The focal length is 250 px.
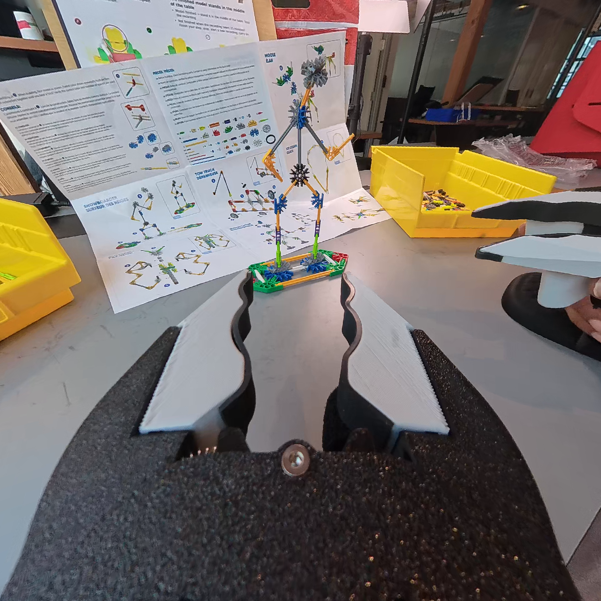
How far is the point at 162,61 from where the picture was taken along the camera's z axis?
36.1cm

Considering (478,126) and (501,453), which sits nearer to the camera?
(501,453)

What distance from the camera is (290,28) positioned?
476 mm

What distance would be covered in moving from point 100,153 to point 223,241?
0.220 metres

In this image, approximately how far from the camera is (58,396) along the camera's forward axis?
0.199 metres

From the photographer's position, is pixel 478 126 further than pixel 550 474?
Yes

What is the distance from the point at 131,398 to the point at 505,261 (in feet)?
0.736

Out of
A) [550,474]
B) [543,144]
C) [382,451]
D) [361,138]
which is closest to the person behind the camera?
[382,451]

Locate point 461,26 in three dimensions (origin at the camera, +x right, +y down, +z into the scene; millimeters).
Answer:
(2334, -3976, 3662)

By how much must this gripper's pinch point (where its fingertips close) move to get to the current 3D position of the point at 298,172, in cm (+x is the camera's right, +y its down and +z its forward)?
(-0.2, -12.3, 11.7)

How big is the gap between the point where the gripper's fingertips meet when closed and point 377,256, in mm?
271

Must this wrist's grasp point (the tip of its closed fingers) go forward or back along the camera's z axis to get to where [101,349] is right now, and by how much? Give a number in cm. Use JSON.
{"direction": "forward", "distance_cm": 8.3}

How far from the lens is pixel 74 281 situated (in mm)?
267

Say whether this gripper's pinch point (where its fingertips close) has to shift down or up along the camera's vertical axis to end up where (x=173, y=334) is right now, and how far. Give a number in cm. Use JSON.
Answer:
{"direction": "down", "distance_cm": 2.7}

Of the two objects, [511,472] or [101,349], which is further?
[101,349]

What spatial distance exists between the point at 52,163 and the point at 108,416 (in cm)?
48.8

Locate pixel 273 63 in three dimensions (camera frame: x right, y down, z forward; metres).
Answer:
(-0.048, -0.414, 0.441)

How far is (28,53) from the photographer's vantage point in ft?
3.502

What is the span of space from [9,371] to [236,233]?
0.317 metres

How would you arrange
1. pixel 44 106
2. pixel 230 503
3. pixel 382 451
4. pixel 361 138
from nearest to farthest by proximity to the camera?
pixel 230 503 < pixel 382 451 < pixel 44 106 < pixel 361 138

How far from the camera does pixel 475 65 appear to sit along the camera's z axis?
12.950 feet

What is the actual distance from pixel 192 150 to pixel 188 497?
51.5cm

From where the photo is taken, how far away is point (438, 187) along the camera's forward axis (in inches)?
25.39

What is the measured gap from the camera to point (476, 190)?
532mm

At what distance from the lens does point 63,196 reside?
1.666ft

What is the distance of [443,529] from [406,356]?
4.5cm

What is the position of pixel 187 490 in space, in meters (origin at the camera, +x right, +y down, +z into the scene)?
(-0.021, 0.036, 0.048)
